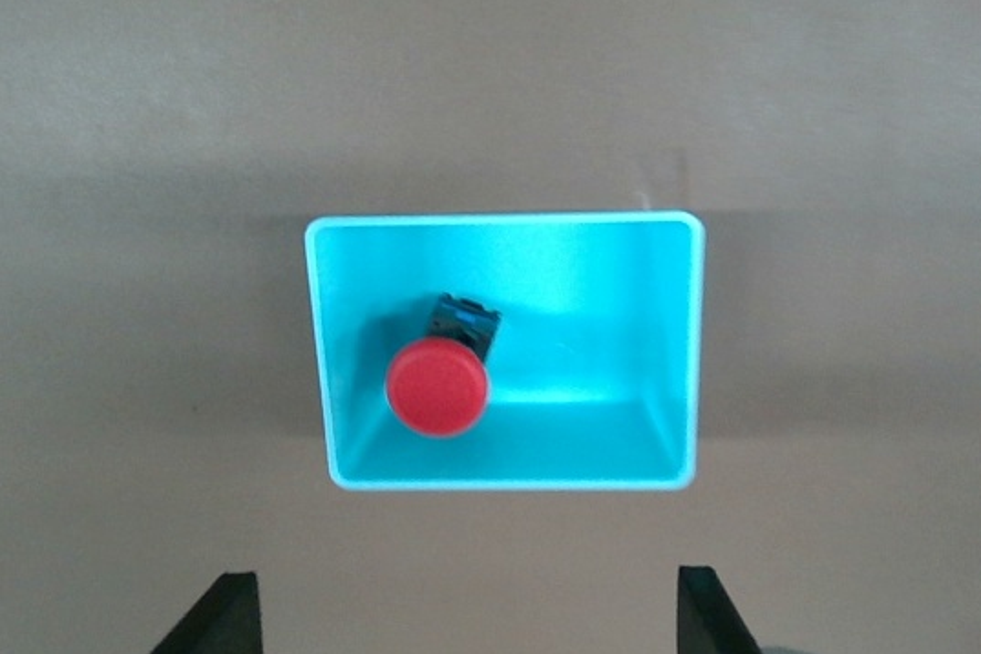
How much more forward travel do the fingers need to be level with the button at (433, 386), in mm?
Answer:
97 millimeters
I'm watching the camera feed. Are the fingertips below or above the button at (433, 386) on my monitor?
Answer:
below
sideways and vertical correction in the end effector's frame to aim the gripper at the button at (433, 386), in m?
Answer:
left by 0.020 meters / up by 0.029 meters
